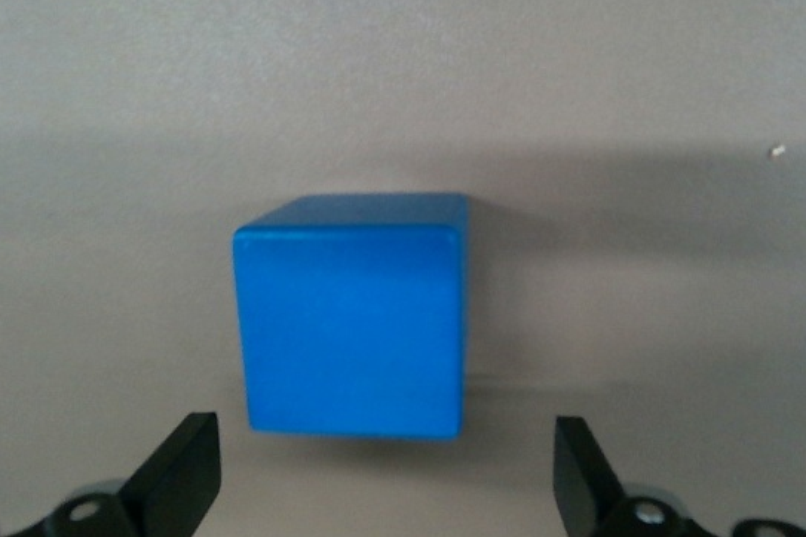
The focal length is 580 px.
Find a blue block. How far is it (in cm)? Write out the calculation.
Position in the image: (354, 279)
Edges: (239, 315), (465, 315)
Size in the image = 465 - 239 = 226 px
Physical size ≈ 4.9 cm
Distance from the camera = focal length · physical size / size in the image = 580 · 4.9 / 226 = 12.6 cm
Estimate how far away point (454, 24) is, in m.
0.158
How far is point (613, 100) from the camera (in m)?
0.158
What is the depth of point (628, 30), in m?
0.154
